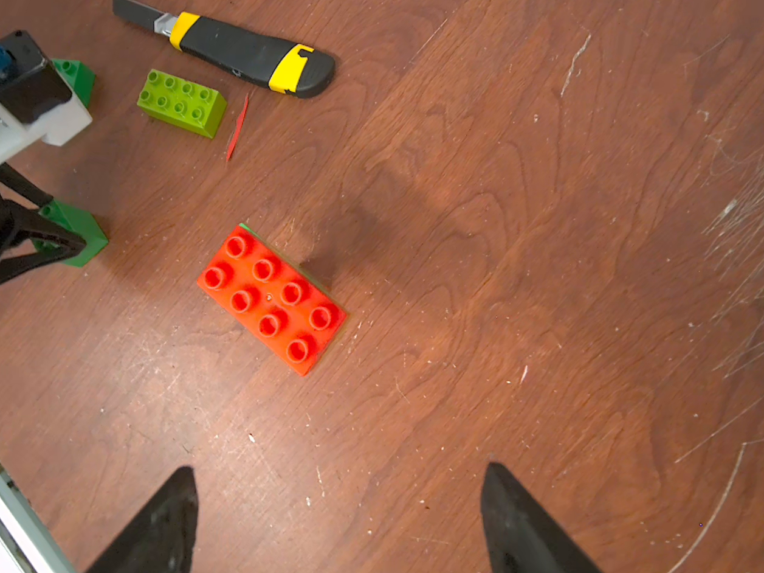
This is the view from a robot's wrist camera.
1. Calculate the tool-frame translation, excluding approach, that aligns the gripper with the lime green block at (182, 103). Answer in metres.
left 0.128 metres; up 0.045 metres
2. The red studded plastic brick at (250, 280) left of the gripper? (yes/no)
yes
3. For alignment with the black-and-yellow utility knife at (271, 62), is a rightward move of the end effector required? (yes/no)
no
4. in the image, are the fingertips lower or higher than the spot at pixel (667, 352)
lower
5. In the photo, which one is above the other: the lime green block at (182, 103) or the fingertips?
the lime green block at (182, 103)
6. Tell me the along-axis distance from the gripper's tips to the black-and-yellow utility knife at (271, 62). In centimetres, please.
28.9 centimetres
